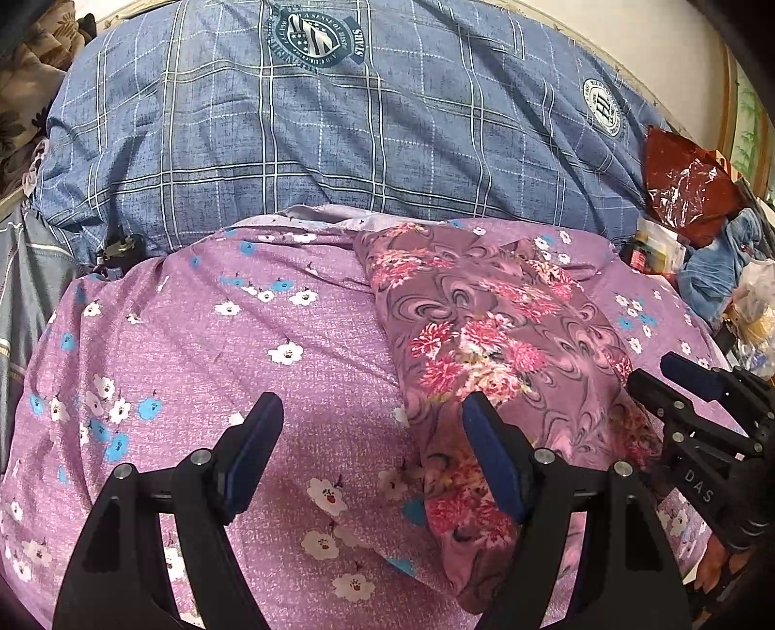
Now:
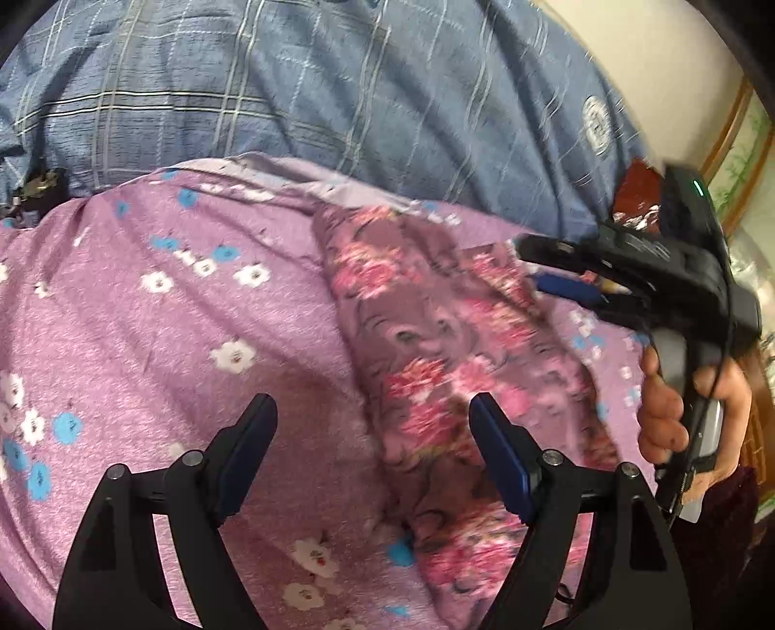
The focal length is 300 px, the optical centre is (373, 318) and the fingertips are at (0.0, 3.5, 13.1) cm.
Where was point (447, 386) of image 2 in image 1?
[455, 340]
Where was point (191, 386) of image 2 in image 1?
[251, 373]
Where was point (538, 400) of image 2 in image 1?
[557, 360]
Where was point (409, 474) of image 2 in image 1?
[422, 423]
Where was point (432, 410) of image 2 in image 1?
[442, 362]
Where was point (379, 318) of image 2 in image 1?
[404, 298]
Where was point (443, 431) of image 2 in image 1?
[450, 379]
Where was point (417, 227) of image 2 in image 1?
[443, 233]
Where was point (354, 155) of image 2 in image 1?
[382, 193]
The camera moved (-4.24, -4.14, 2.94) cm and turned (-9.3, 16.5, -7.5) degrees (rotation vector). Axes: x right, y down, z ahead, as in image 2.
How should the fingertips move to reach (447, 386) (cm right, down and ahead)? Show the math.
Same point in image 1: (455, 340)
Lens distortion: small
Without the rotation = (455, 340) rotated by (9.3, -16.5, 7.5) degrees = (366, 296)
Parallax in y = 296 - 386 = -90 px
Pixels from centre = 296 - 318 = -22 px
Depth = (focal length · move down - pixels from centre · move ahead) / parallax = (300 · (-4.14) - (-22) · 2.94) / (-90) = (-1242 - (-64.68)) / (-90) = -1177.32 / (-90) = 13.1 cm
Right of the camera ≈ 3.4 cm
Down from the camera ≈ 3.1 cm
Offset = (right, down, depth) - fingertips = (3.4, 3.1, 13.1) - (0.0, 3.5, 13.1) = (3.4, -0.4, 0.0) cm
Between the fingers? maybe
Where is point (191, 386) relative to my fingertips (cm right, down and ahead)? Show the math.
Same point in image 1: (251, 373)
Lens distortion: too large to triangulate
Depth ≈ 13.3 cm
Right of the camera ≈ -9.5 cm
Down from the camera ≈ 3.6 cm
Offset = (right, down, depth) - fingertips = (-9.5, 3.6, 13.3) - (0.0, 3.5, 13.1) = (-9.5, 0.1, 0.2) cm
Between the fingers? no
